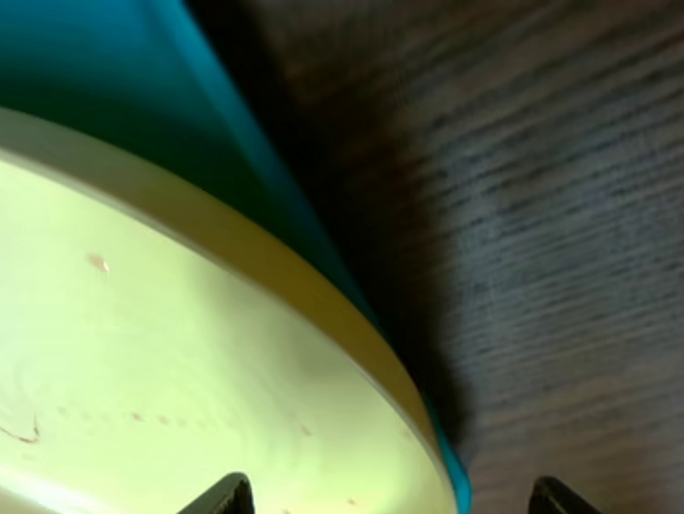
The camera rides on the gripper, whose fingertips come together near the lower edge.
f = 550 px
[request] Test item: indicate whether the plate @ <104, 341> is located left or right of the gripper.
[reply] left
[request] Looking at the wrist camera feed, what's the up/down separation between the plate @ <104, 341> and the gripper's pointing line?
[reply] up: 0.9 centimetres
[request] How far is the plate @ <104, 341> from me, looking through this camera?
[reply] 13.0 centimetres
